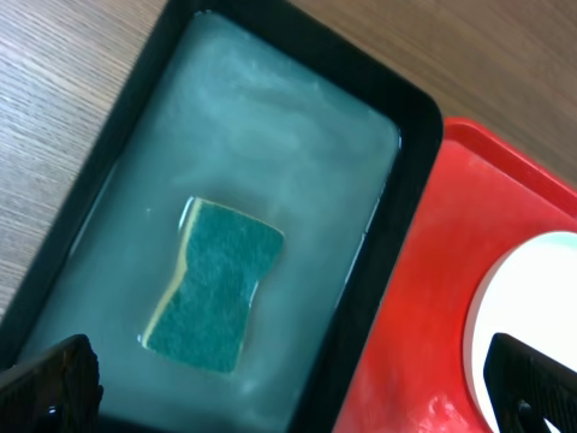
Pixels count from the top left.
### wrist view, fingers at the black tray at x=271, y=18, up or down?
up

### right of the claw: the black tray at x=271, y=18? (Y/N)
N.

### lateral offset of the green sponge at x=231, y=245 from the gripper fingers (centimetres)? A rough figure will do.
left by 3

### What is the projected distance from the fingertips to the black tray at x=271, y=18 along the approach direction (centimetres)? A rough figure will do.
20

### Does the TCP fall short of the red tray at x=495, y=200 after 40cm along its heading? (Y/N)
N.

### How much does the wrist need to advance for the fingertips to be even with the green sponge at x=231, y=245 (centimetres)? A rough figure will do.
12

### If I wanted my jaws lined up with the red tray at x=495, y=200, how far would I slide sideways (centimetres)? A rough figure will do.
right by 17

